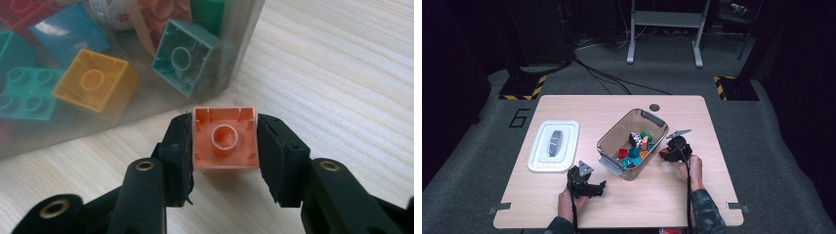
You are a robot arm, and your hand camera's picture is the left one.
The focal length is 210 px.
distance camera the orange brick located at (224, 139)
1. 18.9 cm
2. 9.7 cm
2
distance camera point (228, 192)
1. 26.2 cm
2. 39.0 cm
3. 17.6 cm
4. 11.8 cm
4
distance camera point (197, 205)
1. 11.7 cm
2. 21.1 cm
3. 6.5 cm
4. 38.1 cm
1
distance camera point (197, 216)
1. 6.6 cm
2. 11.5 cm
2
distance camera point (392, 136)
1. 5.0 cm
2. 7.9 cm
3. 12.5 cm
3
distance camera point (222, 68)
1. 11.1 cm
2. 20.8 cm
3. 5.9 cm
1
